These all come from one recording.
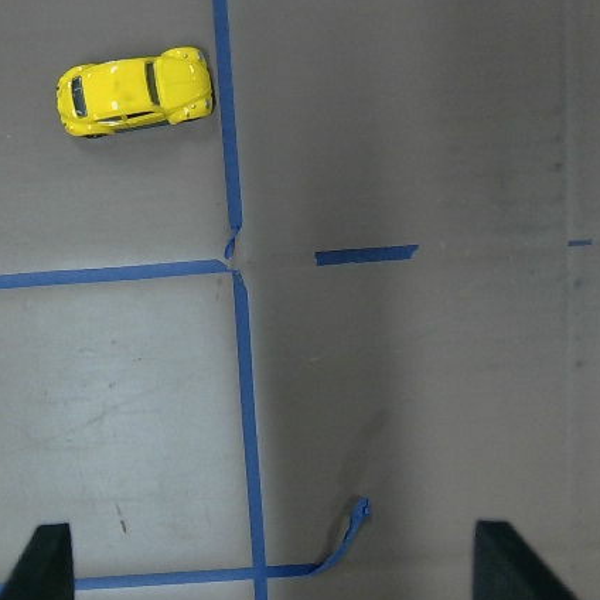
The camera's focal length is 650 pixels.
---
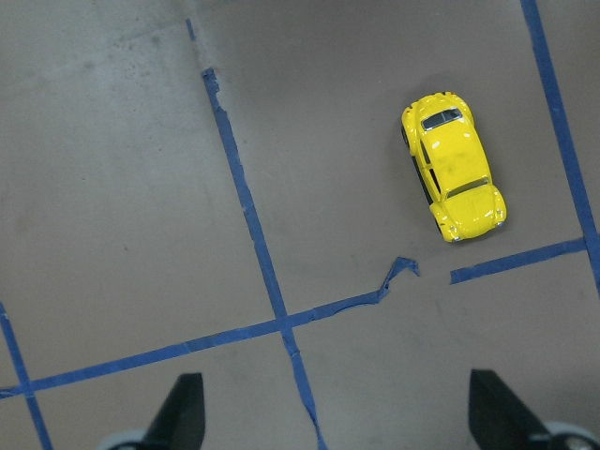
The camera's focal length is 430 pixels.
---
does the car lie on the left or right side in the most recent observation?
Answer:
right
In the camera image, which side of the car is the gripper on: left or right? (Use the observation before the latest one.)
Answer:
right
